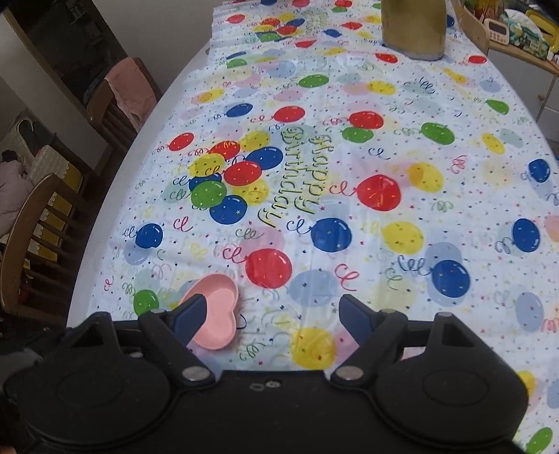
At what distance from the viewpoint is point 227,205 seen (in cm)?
31.4

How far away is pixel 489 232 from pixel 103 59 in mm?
3530

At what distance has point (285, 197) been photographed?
0.300 metres

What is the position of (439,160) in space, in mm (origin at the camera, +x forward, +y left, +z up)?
(275, -200, 85)

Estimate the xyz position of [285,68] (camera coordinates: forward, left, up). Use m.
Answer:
(0.432, -0.012, 0.304)

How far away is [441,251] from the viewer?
22.9 centimetres

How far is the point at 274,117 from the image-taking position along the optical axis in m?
0.372

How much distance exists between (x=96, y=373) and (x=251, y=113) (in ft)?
1.326

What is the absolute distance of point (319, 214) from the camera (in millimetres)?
280

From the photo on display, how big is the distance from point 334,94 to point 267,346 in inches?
14.35

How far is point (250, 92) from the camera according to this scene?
0.421 metres

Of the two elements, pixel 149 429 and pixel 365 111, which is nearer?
pixel 149 429

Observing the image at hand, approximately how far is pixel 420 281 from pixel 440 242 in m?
0.049

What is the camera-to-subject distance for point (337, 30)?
0.461 metres

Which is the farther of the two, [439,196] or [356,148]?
[356,148]

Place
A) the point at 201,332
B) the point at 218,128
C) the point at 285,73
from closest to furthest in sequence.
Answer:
1. the point at 201,332
2. the point at 218,128
3. the point at 285,73

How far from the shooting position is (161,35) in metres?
0.746

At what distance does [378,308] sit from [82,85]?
11.418 feet

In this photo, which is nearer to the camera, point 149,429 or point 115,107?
point 149,429

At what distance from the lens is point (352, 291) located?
235mm

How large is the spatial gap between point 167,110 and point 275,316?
0.464 metres

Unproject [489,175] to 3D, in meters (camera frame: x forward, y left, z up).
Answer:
(0.249, -0.269, 0.069)

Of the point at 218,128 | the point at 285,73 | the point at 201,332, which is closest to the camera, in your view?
the point at 201,332
